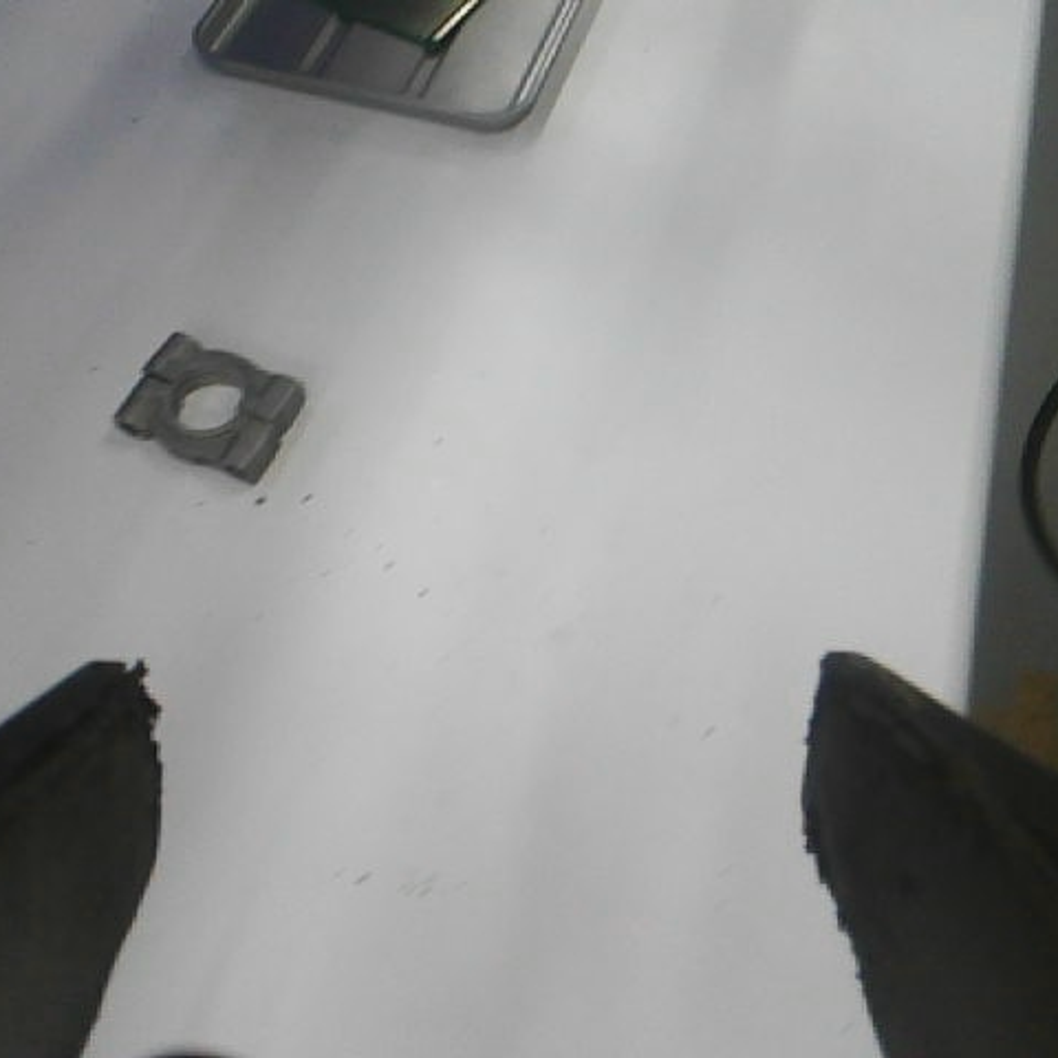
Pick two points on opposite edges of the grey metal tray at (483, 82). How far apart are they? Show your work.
Actual size ≈ 13.9 cm
Edge pixels: (210, 65), (552, 65)
Size in pixels = 552 - 210 = 342 px
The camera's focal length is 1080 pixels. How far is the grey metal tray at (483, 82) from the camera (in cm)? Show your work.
Distance from the camera = focal length * actual size / size in pixels = 1080 * 13.9 / 342 = 43.9 cm
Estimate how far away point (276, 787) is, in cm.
30.0
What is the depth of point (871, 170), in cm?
40.1
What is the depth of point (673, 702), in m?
0.305
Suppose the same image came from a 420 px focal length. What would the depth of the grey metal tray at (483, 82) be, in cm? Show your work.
Distance from the camera = focal length * actual size / size in pixels = 420 * 13.9 / 342 = 17.1 cm
